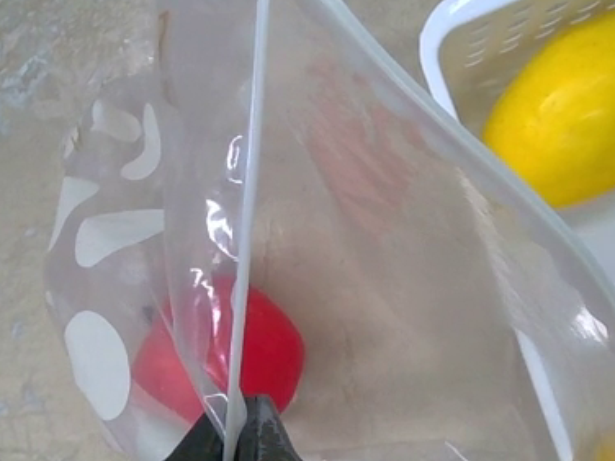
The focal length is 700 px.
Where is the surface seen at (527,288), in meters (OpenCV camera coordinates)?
(0.088, 0.024, 0.283)

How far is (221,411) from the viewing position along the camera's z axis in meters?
0.123

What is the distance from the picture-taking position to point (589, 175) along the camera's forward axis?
26.6cm

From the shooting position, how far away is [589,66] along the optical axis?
0.259 m

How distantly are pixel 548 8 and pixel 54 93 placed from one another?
0.234m

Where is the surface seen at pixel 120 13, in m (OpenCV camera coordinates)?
(-0.092, -0.105, 0.349)

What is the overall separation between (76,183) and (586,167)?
0.776ft

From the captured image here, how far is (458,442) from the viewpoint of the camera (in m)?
0.326

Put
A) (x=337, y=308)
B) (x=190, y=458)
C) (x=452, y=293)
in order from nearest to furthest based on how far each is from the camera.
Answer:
(x=190, y=458)
(x=452, y=293)
(x=337, y=308)

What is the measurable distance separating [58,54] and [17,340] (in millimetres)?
150

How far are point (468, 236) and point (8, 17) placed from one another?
252 mm

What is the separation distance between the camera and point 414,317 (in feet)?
1.070

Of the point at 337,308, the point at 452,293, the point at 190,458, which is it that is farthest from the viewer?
the point at 337,308

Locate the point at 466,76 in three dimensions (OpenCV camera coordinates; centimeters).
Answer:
(6.4, -6.2, 29.3)

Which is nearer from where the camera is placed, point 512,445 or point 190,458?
point 190,458

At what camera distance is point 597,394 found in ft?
0.902

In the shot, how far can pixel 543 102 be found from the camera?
263 millimetres

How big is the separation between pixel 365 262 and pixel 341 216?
2.4 centimetres

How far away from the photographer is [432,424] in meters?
0.329

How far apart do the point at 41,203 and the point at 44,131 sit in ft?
0.120

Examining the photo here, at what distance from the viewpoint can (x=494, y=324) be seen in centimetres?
30.7

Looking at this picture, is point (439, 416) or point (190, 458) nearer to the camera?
point (190, 458)
